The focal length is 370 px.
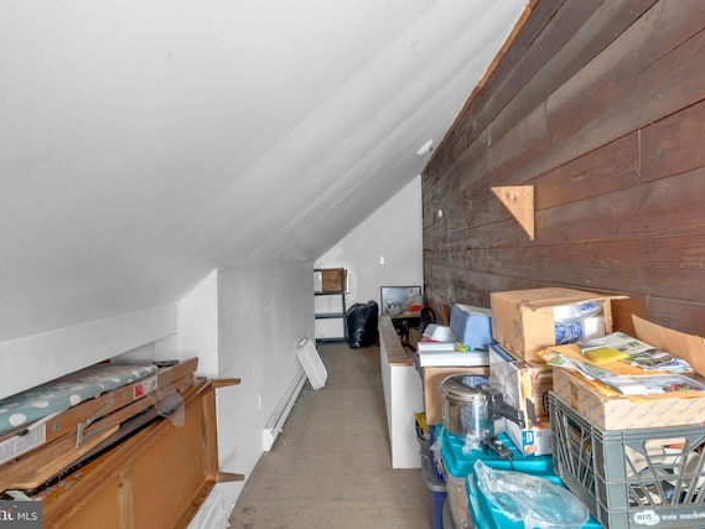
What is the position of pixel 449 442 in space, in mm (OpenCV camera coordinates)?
(307, 566, 1168)

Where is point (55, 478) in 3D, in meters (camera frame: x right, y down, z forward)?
(-0.75, 0.54, 0.93)

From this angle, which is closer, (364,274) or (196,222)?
(196,222)

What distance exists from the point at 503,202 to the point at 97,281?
5.02 ft

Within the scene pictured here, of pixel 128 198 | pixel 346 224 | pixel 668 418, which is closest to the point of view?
pixel 668 418

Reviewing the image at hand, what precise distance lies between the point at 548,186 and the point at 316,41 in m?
1.04

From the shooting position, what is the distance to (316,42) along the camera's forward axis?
0.75 m

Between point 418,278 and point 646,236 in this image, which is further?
point 418,278

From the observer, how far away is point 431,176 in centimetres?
404

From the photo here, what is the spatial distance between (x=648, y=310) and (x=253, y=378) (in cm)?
213

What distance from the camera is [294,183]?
154 cm

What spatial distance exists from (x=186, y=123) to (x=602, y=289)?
3.78 feet

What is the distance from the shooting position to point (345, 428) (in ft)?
9.57

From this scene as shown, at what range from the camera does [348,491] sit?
2.15 metres

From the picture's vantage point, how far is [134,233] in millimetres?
926

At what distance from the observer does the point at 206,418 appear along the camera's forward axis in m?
1.70

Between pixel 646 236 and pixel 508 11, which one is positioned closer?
pixel 646 236

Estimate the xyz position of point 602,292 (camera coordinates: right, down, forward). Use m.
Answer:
(0.72, 0.08, 1.06)

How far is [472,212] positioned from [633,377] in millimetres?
1803

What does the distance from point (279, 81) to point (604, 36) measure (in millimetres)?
940

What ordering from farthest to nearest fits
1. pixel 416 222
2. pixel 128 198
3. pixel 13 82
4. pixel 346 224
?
pixel 416 222 → pixel 346 224 → pixel 128 198 → pixel 13 82

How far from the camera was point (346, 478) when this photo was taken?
227cm

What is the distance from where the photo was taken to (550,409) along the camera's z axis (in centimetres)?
89
